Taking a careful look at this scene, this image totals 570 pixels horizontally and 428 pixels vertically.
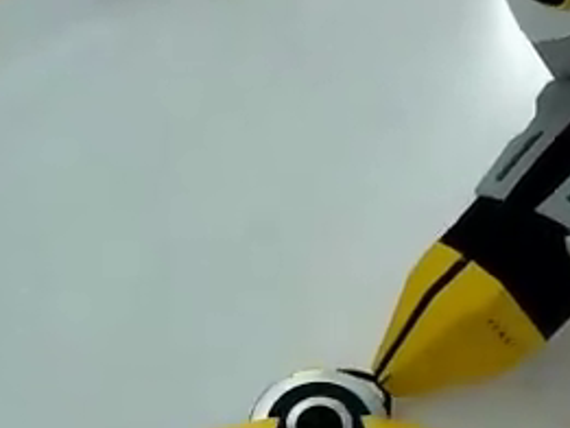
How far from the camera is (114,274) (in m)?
0.20

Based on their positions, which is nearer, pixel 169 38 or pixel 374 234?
pixel 374 234

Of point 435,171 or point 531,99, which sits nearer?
point 435,171

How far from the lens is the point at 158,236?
0.21m

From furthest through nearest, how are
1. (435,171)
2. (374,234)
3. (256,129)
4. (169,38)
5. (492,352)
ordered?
(169,38) > (256,129) > (435,171) > (374,234) > (492,352)

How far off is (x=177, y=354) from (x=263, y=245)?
6.2cm

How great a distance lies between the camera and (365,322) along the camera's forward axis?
0.556ft

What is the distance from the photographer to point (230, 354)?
165mm

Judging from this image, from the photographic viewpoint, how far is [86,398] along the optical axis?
6.05 inches

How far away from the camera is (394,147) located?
0.816ft

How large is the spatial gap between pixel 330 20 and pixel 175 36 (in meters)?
0.15

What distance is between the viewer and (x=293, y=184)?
0.23 m

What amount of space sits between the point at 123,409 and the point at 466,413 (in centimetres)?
12.1

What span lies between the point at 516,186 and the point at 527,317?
49mm

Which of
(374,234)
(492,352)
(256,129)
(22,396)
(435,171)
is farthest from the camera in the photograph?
(256,129)

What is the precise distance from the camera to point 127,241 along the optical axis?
0.21 m

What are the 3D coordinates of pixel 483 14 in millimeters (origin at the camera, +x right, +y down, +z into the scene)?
(202, -210, 417)

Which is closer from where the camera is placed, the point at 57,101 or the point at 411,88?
the point at 411,88

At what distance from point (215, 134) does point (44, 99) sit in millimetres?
184

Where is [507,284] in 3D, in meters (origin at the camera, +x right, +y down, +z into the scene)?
(0.056, 0.018, 0.106)

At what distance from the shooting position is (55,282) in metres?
0.20

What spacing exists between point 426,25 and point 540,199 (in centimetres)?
31.3

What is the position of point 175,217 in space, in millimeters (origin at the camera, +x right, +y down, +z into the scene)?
(-54, 2, 222)
